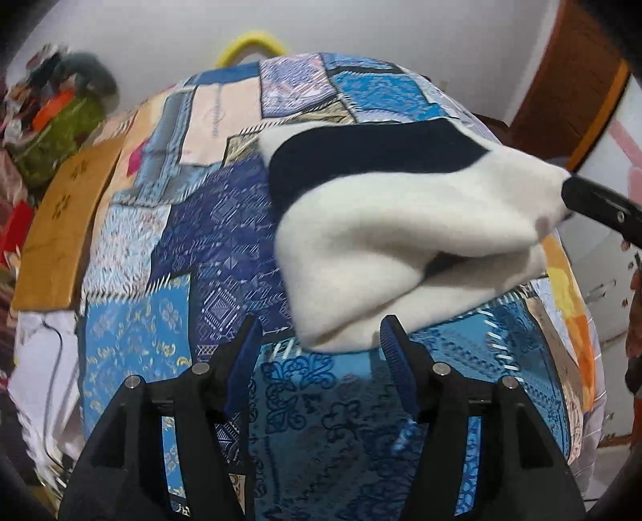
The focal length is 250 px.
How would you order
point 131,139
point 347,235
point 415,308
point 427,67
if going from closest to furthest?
1. point 347,235
2. point 415,308
3. point 131,139
4. point 427,67

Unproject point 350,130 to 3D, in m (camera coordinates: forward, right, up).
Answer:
(0.183, 0.024, 0.105)

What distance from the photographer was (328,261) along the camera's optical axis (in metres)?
0.125

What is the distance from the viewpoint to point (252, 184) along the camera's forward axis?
0.843 feet

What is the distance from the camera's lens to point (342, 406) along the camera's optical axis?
12.3 cm

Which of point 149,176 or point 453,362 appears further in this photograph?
point 149,176

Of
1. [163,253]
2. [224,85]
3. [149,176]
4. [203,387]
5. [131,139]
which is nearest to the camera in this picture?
[203,387]

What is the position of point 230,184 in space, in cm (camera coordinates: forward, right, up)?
(25.8, -10.4, 8.5)

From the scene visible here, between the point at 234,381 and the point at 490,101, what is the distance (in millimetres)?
2374

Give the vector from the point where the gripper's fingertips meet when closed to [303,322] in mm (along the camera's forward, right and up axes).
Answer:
(-4, -9, 1)

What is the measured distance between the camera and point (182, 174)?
36.0 cm

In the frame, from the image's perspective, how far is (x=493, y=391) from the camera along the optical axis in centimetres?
6.1

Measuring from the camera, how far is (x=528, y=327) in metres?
0.155

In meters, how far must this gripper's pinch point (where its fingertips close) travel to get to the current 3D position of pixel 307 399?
0.051

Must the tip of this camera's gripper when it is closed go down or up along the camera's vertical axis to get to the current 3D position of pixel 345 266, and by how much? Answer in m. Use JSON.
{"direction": "up", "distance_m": 0.031}

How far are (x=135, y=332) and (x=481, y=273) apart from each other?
32.5 cm

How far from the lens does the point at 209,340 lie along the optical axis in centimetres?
17.5

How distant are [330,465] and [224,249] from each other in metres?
0.194

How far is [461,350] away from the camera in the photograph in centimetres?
13.7

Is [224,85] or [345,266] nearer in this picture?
[345,266]

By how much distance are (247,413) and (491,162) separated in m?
0.241

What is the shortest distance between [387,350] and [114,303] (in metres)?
0.301

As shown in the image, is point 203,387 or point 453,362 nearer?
point 203,387

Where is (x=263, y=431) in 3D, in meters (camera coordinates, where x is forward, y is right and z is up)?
(0.123, -0.036, -0.108)

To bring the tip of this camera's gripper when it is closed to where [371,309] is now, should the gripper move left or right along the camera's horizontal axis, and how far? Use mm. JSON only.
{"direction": "right", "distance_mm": 27}

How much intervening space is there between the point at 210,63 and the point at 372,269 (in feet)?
4.863

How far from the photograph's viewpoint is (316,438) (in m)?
0.113
